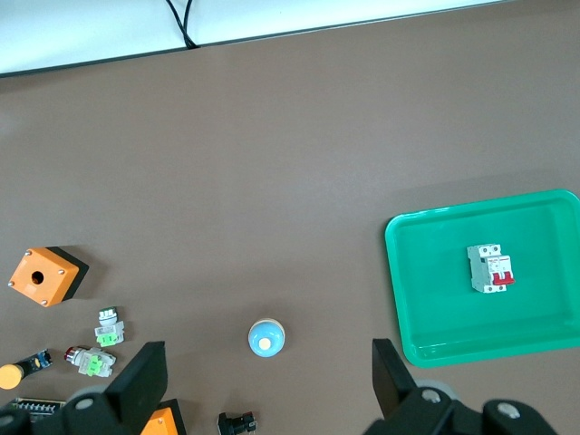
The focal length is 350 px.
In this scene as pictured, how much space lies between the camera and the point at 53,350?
64.3cm

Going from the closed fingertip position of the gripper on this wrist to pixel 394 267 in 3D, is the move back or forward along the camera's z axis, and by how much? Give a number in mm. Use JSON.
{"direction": "forward", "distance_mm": 434}

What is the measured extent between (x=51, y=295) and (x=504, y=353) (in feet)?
2.534

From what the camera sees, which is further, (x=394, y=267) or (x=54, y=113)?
(x=54, y=113)

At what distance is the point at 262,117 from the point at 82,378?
0.582m

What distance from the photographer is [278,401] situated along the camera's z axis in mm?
628

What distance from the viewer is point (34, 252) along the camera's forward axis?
585 millimetres

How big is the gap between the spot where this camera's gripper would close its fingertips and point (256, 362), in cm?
50.9

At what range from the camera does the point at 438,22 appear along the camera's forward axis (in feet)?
2.044

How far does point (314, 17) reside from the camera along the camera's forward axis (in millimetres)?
630

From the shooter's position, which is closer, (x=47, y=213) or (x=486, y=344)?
(x=486, y=344)

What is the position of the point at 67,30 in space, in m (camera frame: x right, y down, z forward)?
(-0.417, -0.350, 0.644)

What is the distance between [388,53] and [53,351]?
82.1cm

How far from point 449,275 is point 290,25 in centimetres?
53.0

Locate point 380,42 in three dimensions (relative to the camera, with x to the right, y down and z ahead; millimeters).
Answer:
(158, -318, 627)

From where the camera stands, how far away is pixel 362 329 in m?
0.623

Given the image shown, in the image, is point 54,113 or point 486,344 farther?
point 54,113

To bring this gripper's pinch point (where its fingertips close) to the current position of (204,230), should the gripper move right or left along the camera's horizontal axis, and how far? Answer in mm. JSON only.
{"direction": "left", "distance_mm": 148}

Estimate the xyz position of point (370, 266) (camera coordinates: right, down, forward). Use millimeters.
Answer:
(139, 85, 624)

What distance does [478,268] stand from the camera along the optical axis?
1.904 feet

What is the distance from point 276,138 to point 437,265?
365 millimetres

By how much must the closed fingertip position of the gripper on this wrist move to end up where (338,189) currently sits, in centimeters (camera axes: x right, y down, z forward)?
(9.3, -11.2, 46.3)

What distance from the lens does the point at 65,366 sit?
642 mm

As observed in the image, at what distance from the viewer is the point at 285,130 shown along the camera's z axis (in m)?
0.631

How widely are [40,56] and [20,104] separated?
97 mm
